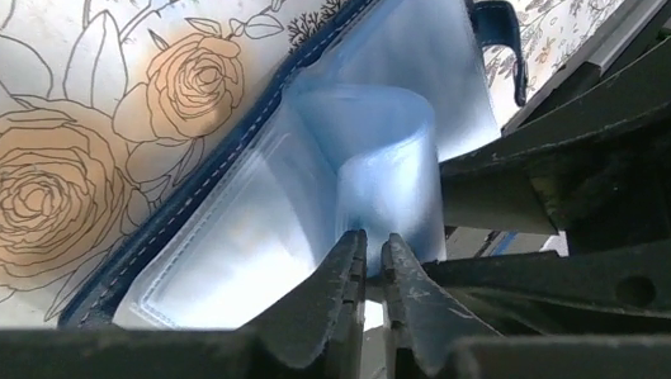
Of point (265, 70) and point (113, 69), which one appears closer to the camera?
point (113, 69)

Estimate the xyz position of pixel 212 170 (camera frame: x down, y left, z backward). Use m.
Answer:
(-0.005, 0.031, -0.144)

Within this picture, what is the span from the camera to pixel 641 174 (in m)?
0.156

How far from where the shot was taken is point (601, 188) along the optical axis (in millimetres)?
162

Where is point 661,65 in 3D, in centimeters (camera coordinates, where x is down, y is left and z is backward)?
(-3.3, -8.6, -13.6)

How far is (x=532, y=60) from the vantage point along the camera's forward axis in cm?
25.9

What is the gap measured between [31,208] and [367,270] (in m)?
0.077

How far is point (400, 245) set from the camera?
0.129 m

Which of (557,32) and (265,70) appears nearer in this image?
(265,70)

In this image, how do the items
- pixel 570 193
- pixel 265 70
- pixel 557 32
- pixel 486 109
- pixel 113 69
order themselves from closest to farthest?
pixel 113 69 → pixel 265 70 → pixel 570 193 → pixel 486 109 → pixel 557 32

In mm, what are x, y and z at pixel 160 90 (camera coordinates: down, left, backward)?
(-22, 39, -125)

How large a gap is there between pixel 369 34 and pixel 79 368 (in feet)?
0.439

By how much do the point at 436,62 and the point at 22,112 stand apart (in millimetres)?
120

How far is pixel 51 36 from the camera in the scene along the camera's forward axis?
4.10 inches

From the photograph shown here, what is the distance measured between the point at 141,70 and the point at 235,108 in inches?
1.10

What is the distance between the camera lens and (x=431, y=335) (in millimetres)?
78

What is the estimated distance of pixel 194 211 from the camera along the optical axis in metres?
0.145

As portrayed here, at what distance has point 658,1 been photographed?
1.187 feet

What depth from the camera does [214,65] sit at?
0.433ft

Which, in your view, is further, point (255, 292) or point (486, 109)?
point (486, 109)

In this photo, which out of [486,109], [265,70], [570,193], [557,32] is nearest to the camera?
[265,70]

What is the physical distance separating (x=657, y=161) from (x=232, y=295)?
0.431 feet

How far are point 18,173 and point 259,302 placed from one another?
86 millimetres
